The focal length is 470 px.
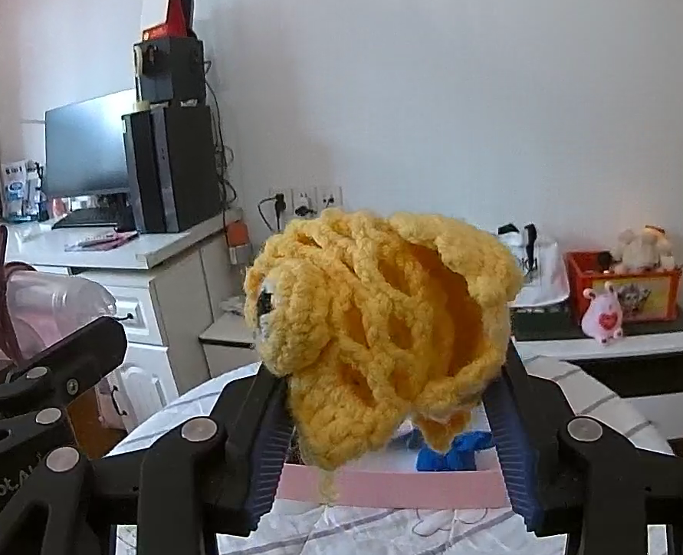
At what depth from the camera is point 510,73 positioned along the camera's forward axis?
129.9 centimetres

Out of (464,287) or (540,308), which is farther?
(540,308)

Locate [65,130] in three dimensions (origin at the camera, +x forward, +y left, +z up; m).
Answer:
(1.640, 1.153, 0.558)

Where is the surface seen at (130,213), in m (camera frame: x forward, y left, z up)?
(1.604, 0.777, 0.214)

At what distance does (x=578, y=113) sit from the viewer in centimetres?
128.5

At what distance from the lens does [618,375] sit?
1.185 metres

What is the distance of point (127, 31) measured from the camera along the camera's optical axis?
5.227 ft

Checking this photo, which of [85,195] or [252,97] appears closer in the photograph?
[252,97]

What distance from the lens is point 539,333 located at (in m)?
1.297

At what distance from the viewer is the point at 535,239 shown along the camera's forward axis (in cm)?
131.4

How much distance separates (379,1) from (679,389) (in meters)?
1.525

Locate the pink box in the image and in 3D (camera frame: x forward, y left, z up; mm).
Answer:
[395,487], at (370, -41, -179)

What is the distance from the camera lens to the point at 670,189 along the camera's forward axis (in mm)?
1278

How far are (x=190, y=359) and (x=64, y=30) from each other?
1595 millimetres

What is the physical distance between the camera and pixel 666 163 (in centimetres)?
125.4

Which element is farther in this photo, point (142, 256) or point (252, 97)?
point (252, 97)

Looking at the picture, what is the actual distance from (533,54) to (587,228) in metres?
0.595

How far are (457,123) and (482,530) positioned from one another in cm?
128.9
